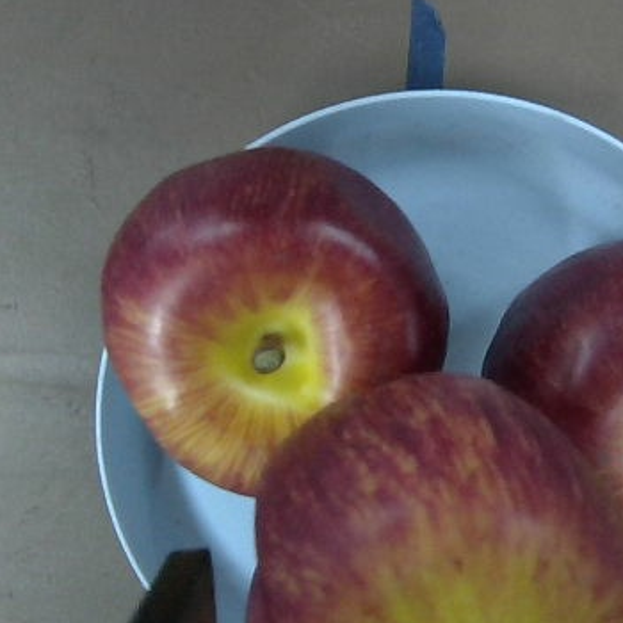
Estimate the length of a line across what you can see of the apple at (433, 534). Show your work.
True size ≈ 5.7 cm
Edge pixels: (257, 534), (622, 534)
Apparent size = 622 − 257 = 365 px
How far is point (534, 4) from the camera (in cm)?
22.4
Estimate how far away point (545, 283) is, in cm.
19.6
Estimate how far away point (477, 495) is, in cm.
12.0
